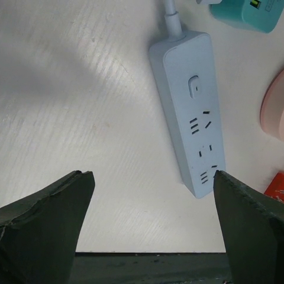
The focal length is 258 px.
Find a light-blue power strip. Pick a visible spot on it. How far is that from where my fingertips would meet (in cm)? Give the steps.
Where the fingertips would meet: at (149, 176), depth ≈ 14.9 cm
Light-blue power strip: at (188, 112), depth ≈ 20.8 cm
Ahead = object depth - fingertip depth = 20.8 - 14.9 = 5.9 cm
Right of the fingertips ≈ 3.1 cm
Down from the fingertips ≈ -4.4 cm
Total distance = √(ahead² + right² + down²) = √(5.9² + 3.1² + (-4.4)²) = 8.0 cm
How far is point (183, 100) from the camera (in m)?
0.200
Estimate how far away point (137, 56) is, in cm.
19.5
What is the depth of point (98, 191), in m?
0.240
